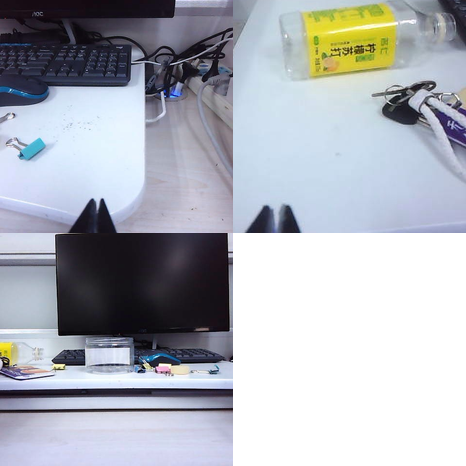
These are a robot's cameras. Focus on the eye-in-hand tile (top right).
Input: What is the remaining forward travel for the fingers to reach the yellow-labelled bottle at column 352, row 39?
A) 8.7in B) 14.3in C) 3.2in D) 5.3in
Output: A) 8.7in
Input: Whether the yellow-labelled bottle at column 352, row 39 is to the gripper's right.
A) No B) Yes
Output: B) Yes
